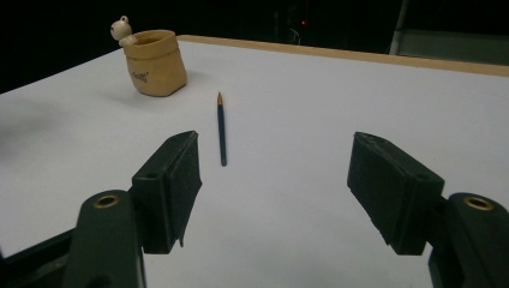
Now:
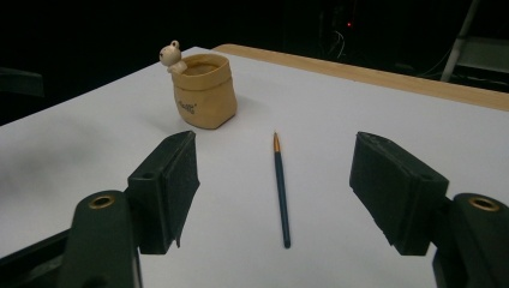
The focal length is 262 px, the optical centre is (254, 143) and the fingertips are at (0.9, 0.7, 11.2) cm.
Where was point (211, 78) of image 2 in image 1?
[160, 47]
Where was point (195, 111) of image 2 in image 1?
[147, 79]
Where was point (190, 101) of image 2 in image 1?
[142, 70]
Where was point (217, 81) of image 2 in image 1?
[166, 50]
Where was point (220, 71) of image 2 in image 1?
[167, 41]
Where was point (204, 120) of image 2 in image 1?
[156, 87]
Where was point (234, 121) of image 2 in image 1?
[185, 89]
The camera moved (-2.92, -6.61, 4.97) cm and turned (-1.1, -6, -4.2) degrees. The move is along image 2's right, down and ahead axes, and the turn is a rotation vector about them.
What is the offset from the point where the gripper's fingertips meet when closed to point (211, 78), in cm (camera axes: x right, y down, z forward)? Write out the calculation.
Match in image 1: (160, 47)
Lens distortion: small
With the camera's turn undone = (160, 47) rotated by (1.1, 6, 4.2) degrees = (197, 39)
Shift in y = 39 − 78 = -39 px
Pixels from centre = 39 − 143 = -104 px
Depth = (focal length × move down − pixels from centre × move ahead) / shift = (262 × (-6.61) − (-104) × 4.97) / (-39) = (-1731.82 − (-516.88)) / (-39) = -1214.94 / (-39) = 31.2 cm
Right of the camera = (x − centre x) × depth / focal length = (211 − 254) × 31.2 / 262 = -5.1 cm
Down from the camera = (y − centre y) × depth / focal length = (78 − 143) × 31.2 / 262 = -7.7 cm
From the fingertips = (right, down, depth) − fingertips = (-5.1, -7.7, 31.2) − (0.9, 0.7, 11.2) = (-6.0, -8.4, 20.0) cm
Would closing now pinch that exact spot? no
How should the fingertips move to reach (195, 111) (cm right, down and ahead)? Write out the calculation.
Match in image 1: (147, 79)
Lens distortion: small
With the camera's turn undone = (147, 79) rotated by (1.1, 6, 4.2) degrees = (182, 70)
Shift in y = 70 − 111 = -41 px
Pixels from centre = 70 − 143 = -73 px
Depth = (focal length × move down − pixels from centre × move ahead) / shift = (262 × (-6.61) − (-73) × 4.97) / (-41) = (-1731.82 − (-362.81)) / (-41) = -1369.01 / (-41) = 33.4 cm
Right of the camera = (x − centre x) × depth / focal length = (195 − 254) × 33.4 / 262 = -7.5 cm
Down from the camera = (y − centre y) × depth / focal length = (111 − 143) × 33.4 / 262 = -4.1 cm
From the fingertips = (right, down, depth) − fingertips = (-7.5, -4.1, 33.4) − (0.9, 0.7, 11.2) = (-8.4, -4.8, 22.2) cm
Would closing now pinch that exact spot? no
